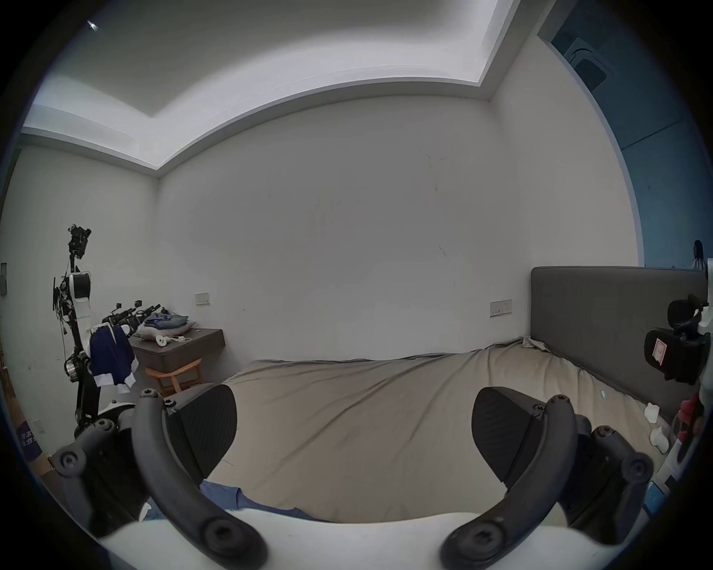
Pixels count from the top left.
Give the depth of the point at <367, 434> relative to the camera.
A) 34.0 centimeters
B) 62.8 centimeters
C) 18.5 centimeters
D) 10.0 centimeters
B
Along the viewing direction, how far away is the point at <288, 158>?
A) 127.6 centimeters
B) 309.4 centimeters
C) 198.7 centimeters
A
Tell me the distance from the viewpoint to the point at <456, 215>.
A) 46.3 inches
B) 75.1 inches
A
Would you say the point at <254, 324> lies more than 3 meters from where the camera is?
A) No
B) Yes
A
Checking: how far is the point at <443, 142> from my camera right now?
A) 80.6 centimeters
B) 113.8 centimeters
B
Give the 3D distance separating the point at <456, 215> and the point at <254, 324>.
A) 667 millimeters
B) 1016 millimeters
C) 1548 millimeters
C
